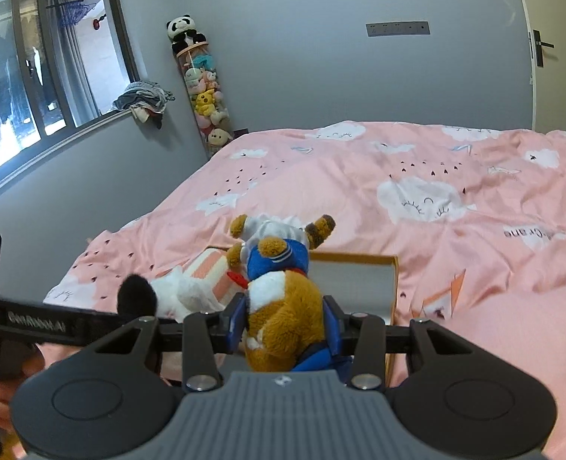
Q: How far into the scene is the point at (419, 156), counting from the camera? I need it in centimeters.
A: Its depth is about 72.6 cm.
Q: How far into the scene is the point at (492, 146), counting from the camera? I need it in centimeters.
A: Its depth is about 70.2 cm.
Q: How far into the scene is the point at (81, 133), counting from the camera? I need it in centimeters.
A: Its depth is about 120.9 cm.
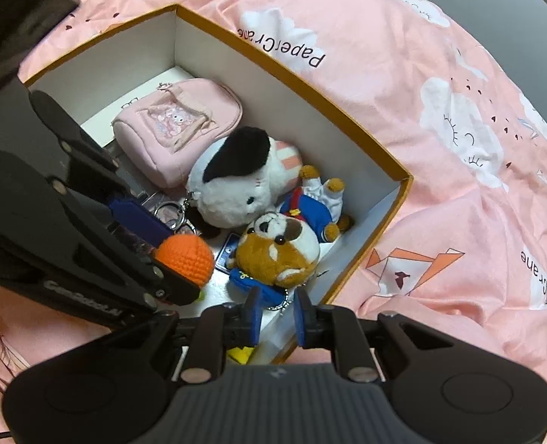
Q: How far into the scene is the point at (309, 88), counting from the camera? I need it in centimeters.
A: Its depth is about 21.0 cm.
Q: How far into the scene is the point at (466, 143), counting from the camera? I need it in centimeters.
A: Its depth is about 38.2 cm.
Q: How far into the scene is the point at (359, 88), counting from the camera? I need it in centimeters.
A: Its depth is about 30.3 cm.
